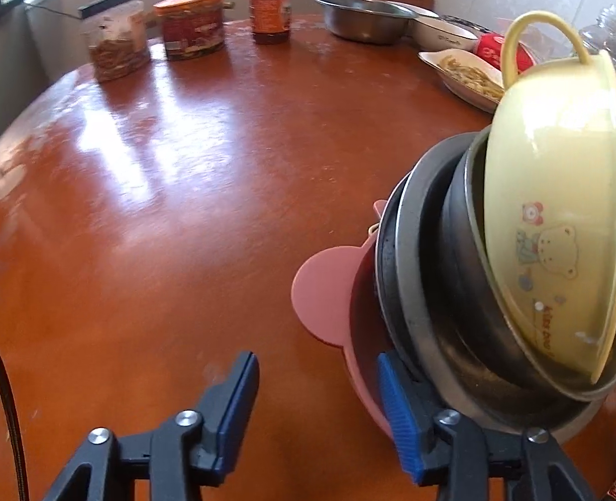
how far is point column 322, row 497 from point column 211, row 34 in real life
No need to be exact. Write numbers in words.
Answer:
Five hundred eight millimetres
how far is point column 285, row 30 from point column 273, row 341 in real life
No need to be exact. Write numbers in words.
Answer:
Four hundred thirty-five millimetres
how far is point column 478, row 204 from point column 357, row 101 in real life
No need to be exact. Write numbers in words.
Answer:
Two hundred forty-nine millimetres
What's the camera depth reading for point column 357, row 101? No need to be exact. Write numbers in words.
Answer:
Three hundred one millimetres
